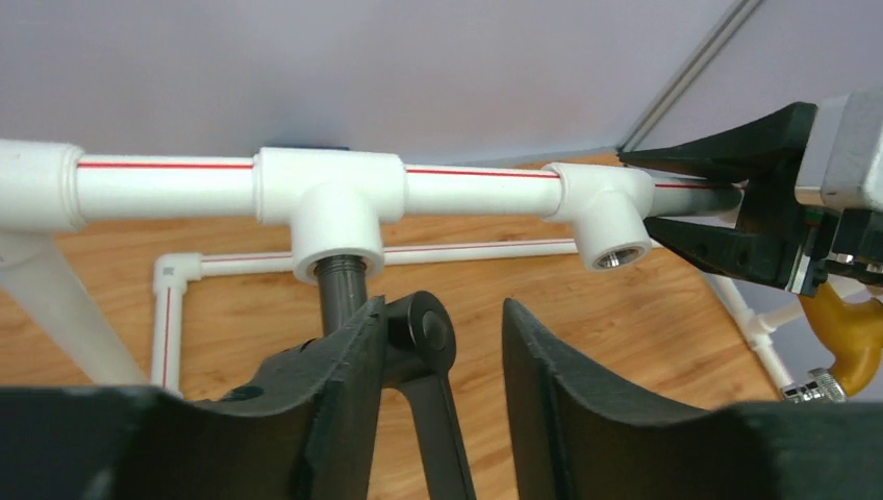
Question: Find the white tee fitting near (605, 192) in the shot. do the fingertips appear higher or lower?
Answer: lower

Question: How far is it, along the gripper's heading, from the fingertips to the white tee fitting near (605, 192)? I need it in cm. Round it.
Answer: 10 centimeters

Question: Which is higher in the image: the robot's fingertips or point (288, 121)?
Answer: point (288, 121)

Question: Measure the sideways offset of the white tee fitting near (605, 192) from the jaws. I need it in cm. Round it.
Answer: right by 9 centimeters

